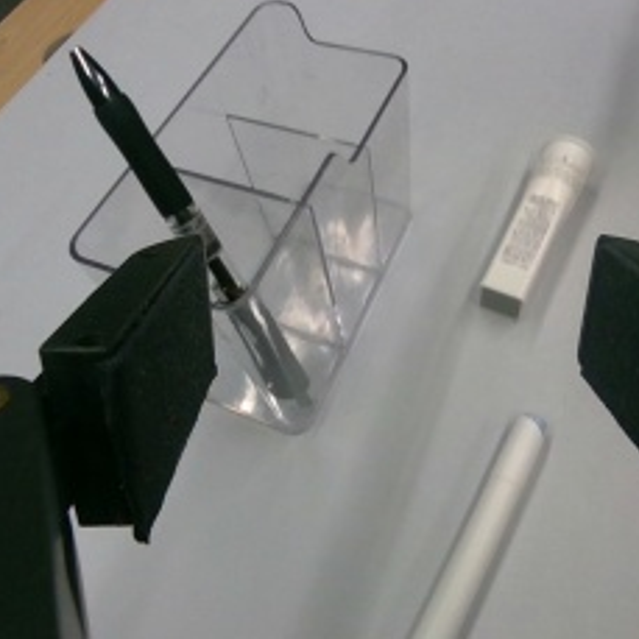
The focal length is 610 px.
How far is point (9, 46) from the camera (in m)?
0.45
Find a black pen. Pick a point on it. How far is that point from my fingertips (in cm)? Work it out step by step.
Where the fingertips would meet: at (410, 315), depth ~ 11.2 cm
Black pen: at (255, 325), depth ~ 17.3 cm
Forward = object depth - fingertip depth = 17.3 - 11.2 = 6.1 cm
Right of the fingertips ~ -3.9 cm
Down from the fingertips ~ 0.4 cm
Straight-line distance = sqrt(forward**2 + right**2 + down**2) = sqrt(6.1**2 + (-3.9)**2 + 0.4**2) = 7.3 cm
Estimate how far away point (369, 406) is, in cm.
25.3
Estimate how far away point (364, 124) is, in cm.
25.9
